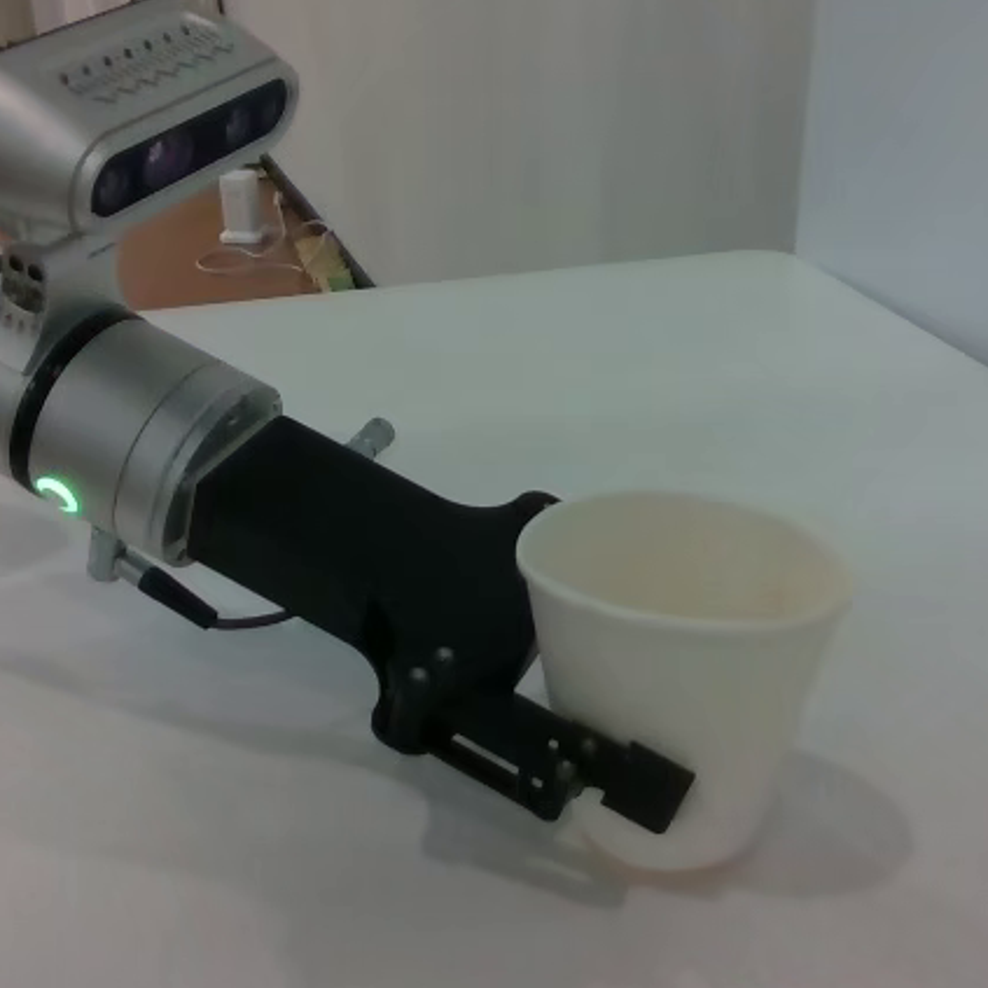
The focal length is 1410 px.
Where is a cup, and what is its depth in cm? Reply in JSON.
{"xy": [685, 629], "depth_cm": 30.6}
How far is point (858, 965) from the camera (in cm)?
32.9
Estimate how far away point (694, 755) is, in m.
0.323
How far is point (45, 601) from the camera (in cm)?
45.4
